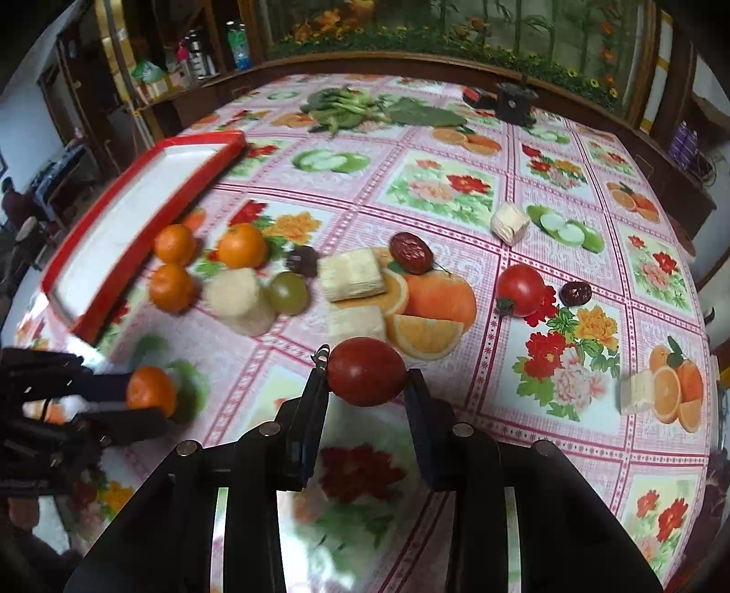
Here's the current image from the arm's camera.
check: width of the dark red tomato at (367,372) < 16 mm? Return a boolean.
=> false
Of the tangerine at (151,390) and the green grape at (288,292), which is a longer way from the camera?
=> the green grape
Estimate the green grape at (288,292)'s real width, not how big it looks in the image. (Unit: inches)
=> 1.0 in
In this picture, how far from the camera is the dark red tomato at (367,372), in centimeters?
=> 10.5 cm
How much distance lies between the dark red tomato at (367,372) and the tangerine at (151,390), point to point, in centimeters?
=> 11.4 cm
